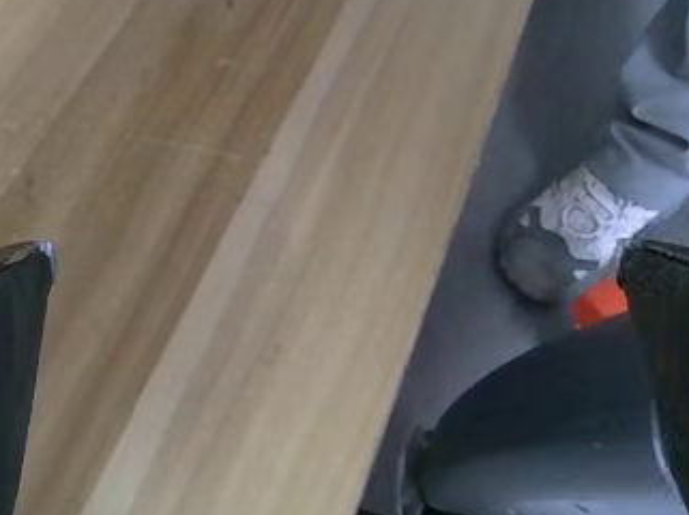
> Which is further off, point <303, 511> or point <350, 179>?
point <350, 179>
> Taking depth into account, what's the distance between point <303, 511> and point <350, 179>? Report lengths in cm. Digits only.
8.8
> Estimate depth: point <155, 365>. Report lengths in cm. Digits only.
19.8
